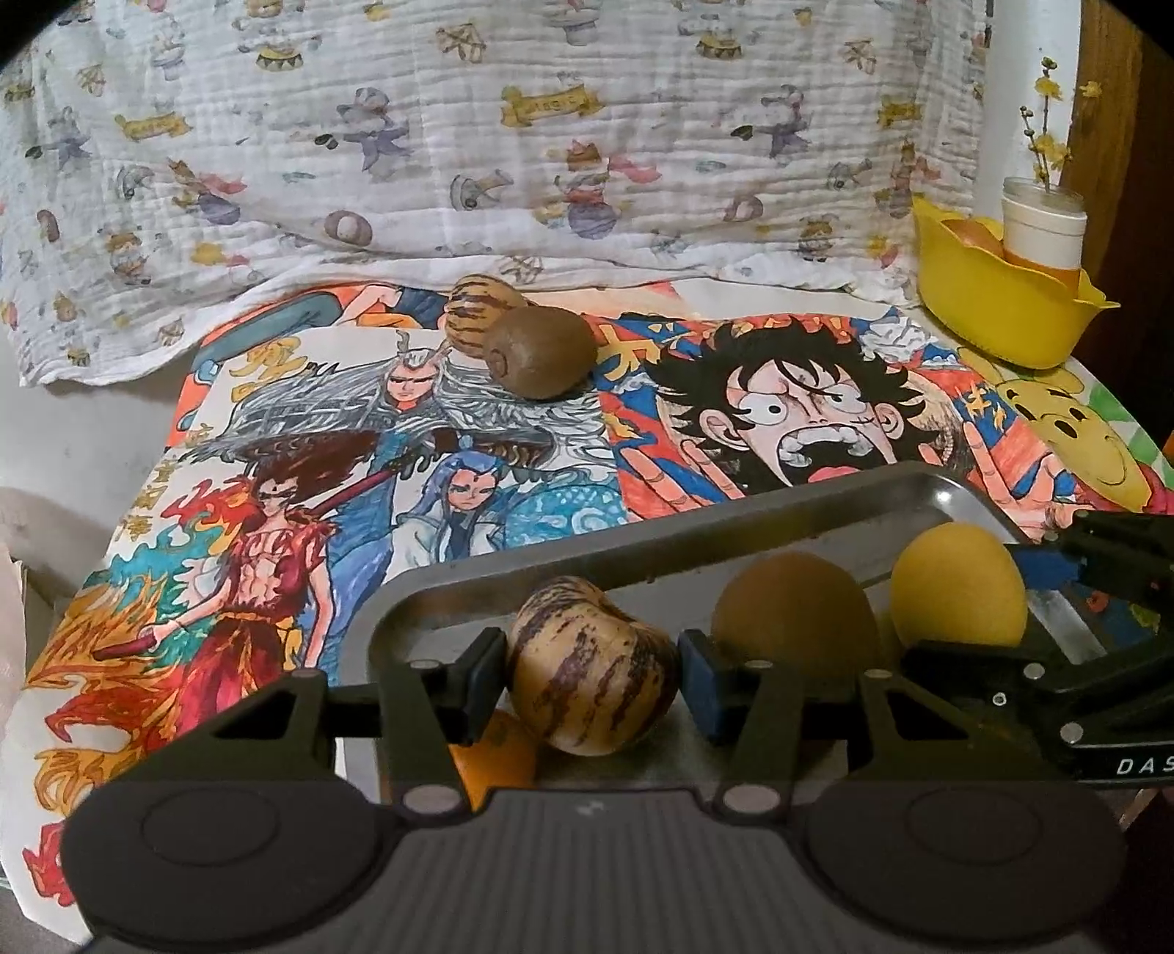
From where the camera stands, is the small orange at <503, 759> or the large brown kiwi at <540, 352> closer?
the small orange
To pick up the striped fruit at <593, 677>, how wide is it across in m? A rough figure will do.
~0.05 meters
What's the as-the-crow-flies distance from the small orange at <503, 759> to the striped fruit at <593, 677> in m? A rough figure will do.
~0.03 meters
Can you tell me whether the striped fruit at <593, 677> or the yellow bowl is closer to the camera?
the striped fruit
